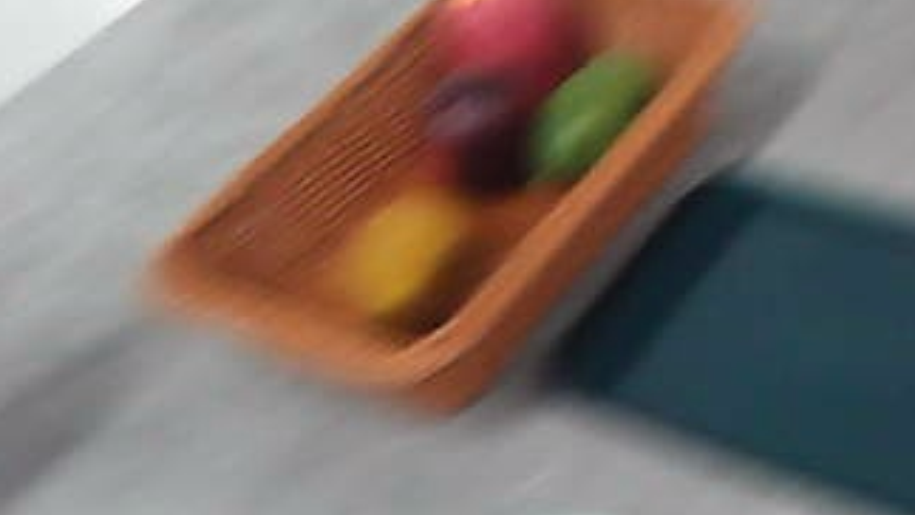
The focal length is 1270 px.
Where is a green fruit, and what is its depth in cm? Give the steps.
Position in the image: (601, 97)
Opposite edges: (534, 166), (640, 60)
Apparent size = sqrt((640 - 534)^2 + (166 - 60)^2) = 150 px
Actual size ≈ 7.6 cm
Distance from the camera = focal length * actual size / apparent size = 1270 * 7.6 / 150 = 64.3 cm
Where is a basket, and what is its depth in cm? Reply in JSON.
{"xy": [250, 267], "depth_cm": 64.5}
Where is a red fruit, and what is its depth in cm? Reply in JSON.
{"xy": [508, 26], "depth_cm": 66.8}
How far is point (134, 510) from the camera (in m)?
0.59
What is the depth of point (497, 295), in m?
0.55
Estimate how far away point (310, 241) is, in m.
0.67
